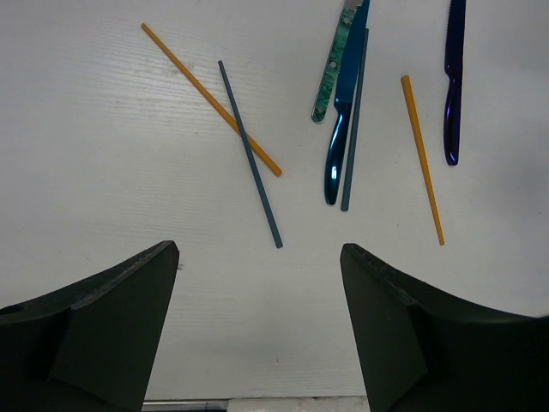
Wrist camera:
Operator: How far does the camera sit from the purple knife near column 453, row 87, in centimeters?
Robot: Roughly 35.5 centimeters.
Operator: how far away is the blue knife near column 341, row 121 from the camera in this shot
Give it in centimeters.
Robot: I'd estimate 33.8 centimeters.
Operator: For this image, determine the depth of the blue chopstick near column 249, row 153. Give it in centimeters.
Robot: That's 32.4 centimeters.
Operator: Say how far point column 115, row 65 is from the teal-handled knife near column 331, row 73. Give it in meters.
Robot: About 0.203 meters apart.
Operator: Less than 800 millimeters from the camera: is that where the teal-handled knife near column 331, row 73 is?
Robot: Yes.
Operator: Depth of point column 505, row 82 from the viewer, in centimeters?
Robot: I'd say 36.8 centimeters.
